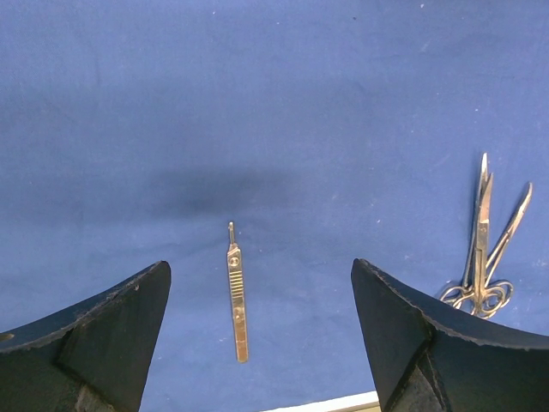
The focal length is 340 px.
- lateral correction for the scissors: right
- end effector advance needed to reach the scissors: 54 millimetres
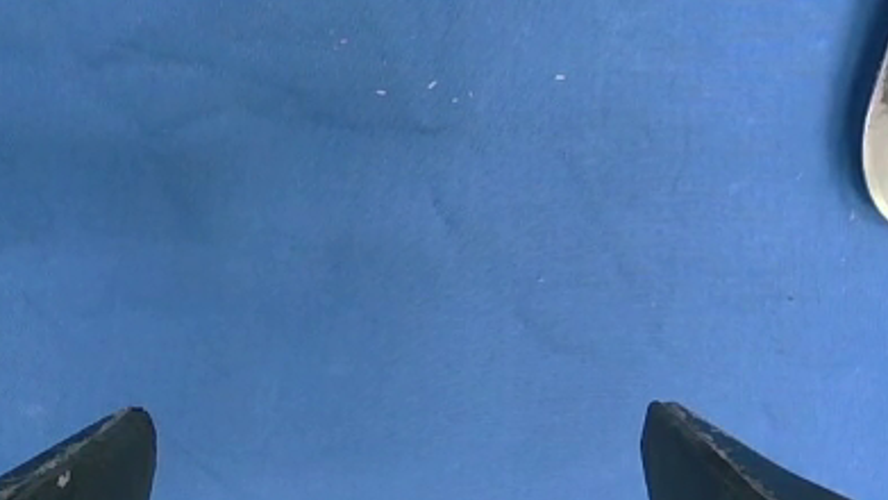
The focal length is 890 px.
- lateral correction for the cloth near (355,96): left
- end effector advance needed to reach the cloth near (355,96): 79 millimetres
